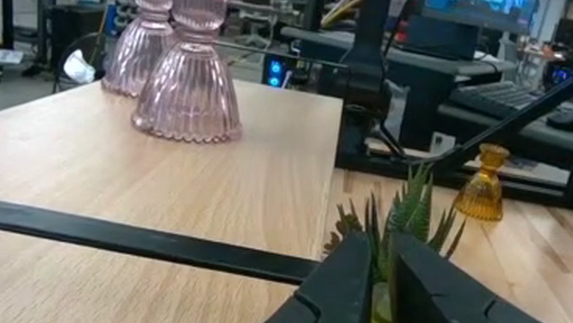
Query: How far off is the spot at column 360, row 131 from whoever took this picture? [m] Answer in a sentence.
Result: I'd say 0.699 meters.
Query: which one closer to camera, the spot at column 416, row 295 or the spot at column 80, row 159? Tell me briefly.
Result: The spot at column 416, row 295, I think.
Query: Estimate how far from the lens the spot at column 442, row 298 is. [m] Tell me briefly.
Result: Estimated at 0.072 meters.
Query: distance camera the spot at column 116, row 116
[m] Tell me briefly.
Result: Around 0.320 meters.
